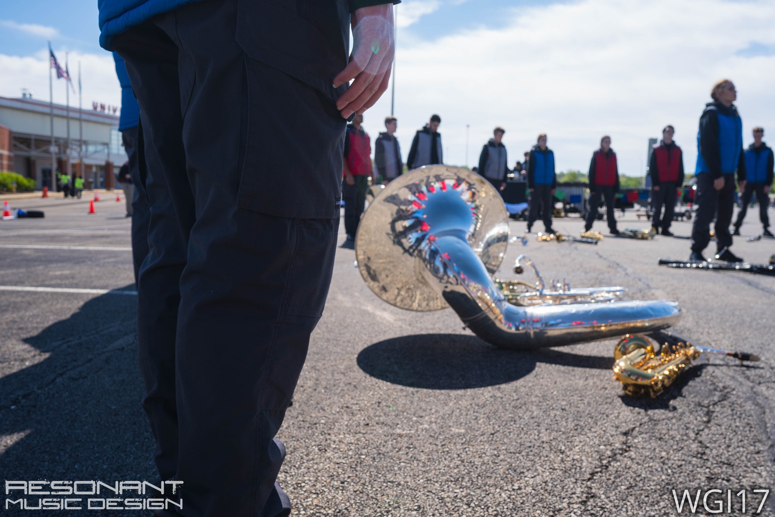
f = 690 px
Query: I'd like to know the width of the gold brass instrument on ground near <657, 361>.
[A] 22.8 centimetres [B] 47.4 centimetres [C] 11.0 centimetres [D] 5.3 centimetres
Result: A
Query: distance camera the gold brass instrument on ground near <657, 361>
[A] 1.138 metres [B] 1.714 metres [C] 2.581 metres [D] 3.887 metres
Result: C
